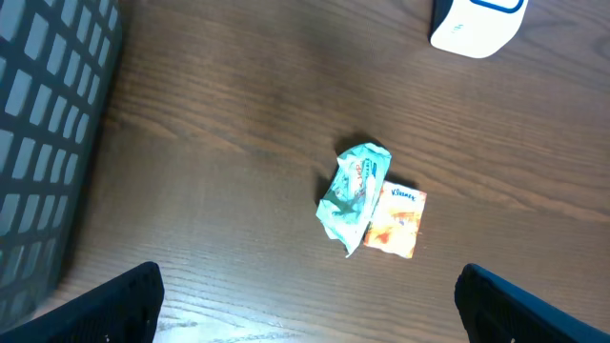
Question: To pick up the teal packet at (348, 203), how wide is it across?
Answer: 1.9 inches

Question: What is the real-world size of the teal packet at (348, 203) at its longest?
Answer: 4.2 inches

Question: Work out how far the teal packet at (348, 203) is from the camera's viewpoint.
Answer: 12.6 inches

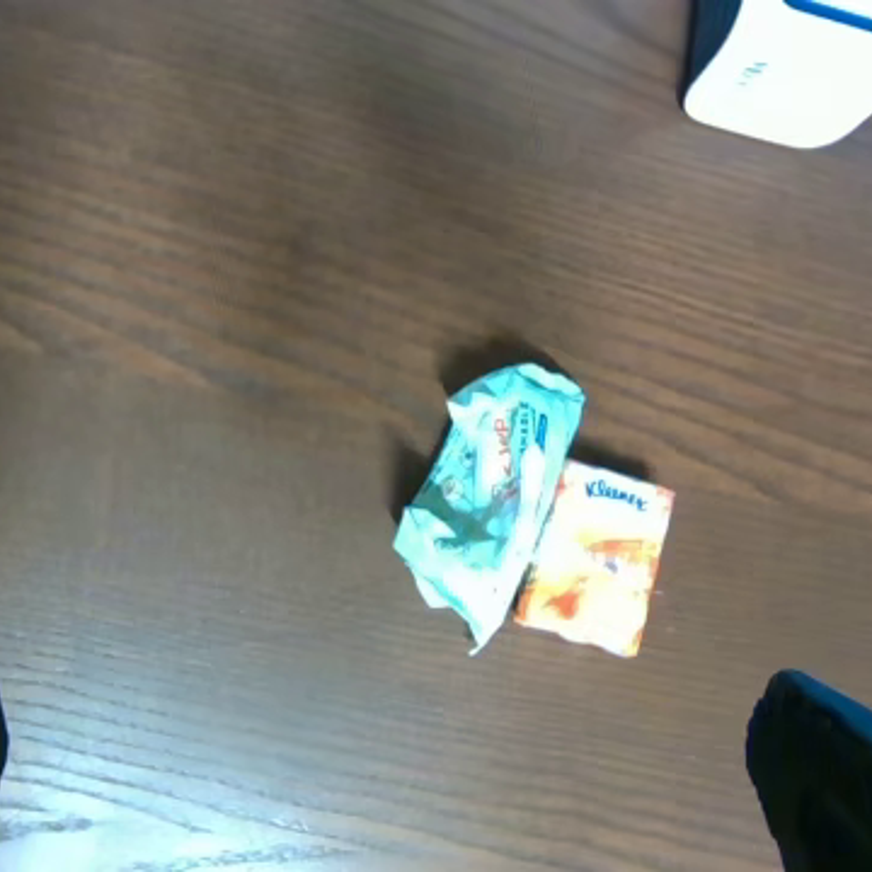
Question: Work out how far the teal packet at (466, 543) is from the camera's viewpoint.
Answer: 12.4 inches

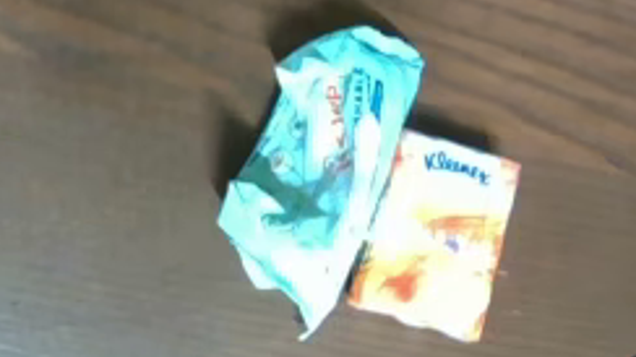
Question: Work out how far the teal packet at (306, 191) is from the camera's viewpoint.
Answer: 12.6 inches

